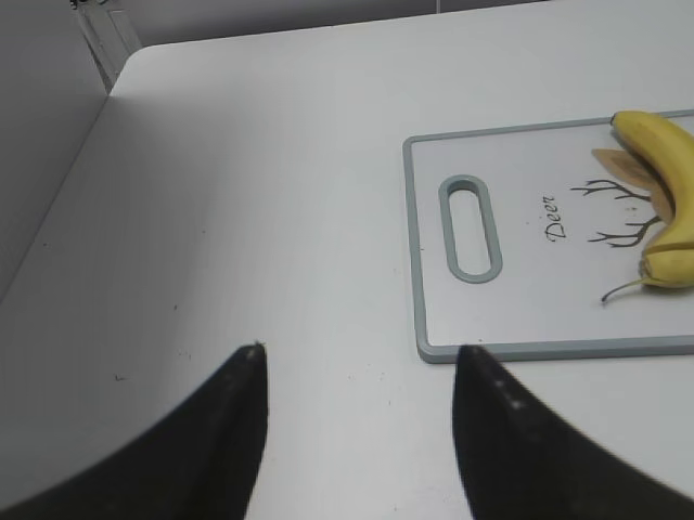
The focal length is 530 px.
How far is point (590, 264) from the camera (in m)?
0.382
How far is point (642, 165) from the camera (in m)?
0.434
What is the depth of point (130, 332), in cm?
40.7
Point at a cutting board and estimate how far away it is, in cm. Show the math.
Pixel: (526, 230)
Opposite edges: (410, 251), (652, 235)
Apparent size = √((652 − 410)² + (251 − 235)²) = 243 px
True size ≈ 17.4 cm
Distance = focal length × true size / apparent size = 530 × 17.4 / 243 = 38.0 cm
